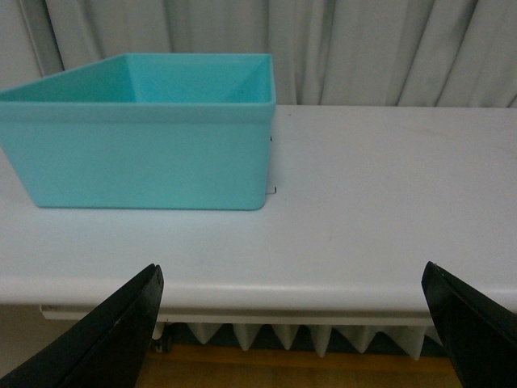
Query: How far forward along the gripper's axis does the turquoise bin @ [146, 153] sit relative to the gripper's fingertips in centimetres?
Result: 19.9 cm.
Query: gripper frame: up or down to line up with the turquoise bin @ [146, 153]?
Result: Down.
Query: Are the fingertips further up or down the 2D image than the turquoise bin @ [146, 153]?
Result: Down.
